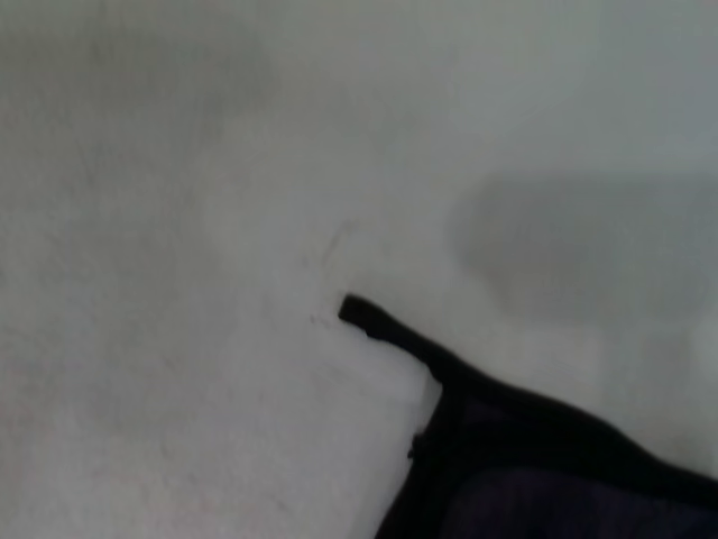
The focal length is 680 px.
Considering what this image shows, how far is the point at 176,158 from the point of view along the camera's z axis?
9.94 inches

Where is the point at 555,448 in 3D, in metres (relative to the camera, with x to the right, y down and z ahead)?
(0.069, 0.064, 0.248)

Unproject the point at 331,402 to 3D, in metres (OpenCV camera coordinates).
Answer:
(-0.013, 0.047, 0.244)

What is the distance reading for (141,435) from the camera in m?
0.23

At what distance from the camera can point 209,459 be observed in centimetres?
23.5

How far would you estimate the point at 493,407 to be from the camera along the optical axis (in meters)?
0.25

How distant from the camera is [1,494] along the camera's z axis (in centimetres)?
22.7

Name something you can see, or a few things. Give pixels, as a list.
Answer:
- rag [537, 471]

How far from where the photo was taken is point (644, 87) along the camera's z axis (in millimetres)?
287

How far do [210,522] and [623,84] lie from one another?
0.23 m

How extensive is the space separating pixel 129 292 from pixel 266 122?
81mm

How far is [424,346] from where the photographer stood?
0.825 ft

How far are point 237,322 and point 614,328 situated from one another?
144mm

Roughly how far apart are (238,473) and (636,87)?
0.22 metres

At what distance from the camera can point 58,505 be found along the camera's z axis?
0.747ft
